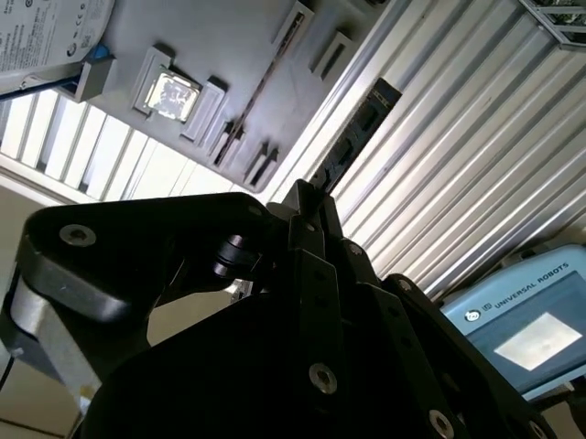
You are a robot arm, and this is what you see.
Prompt: What's the additional depth of the blue pendant at column 531, row 320 compared with the ram at column 359, row 123?
Response: 0.257 metres.

Prompt: As seen in the photo, which lies farther from the camera: point column 198, row 198 or point column 197, row 95?
Response: Point column 197, row 95.

Prompt: Estimate how far from the lens point column 116, row 74 is.
Response: 0.290 metres.

Prompt: Quick one: depth of point column 470, row 348?
Response: 0.098 metres.

